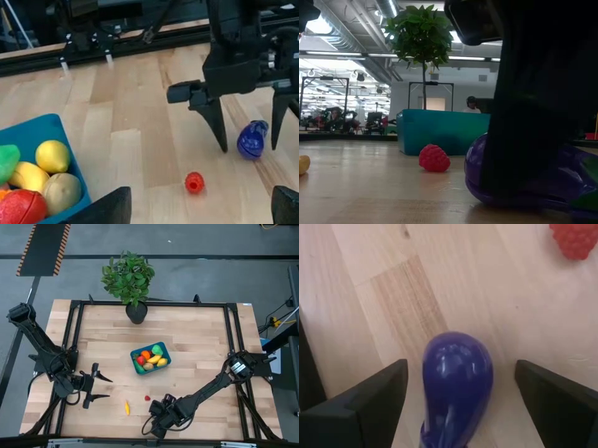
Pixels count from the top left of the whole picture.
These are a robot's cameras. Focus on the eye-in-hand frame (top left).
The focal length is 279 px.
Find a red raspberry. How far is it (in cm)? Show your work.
Position in the image: (193, 183)
Edges: (194, 172), (194, 194)
Apparent span = 194 - 172 = 22 px
Real span ≈ 2.5 cm
Depth = focal length * real span / apparent span = 279 * 2.5 / 22 = 31.7 cm
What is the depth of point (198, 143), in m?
0.389
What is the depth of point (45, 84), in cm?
60.3
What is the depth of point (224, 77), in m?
0.302
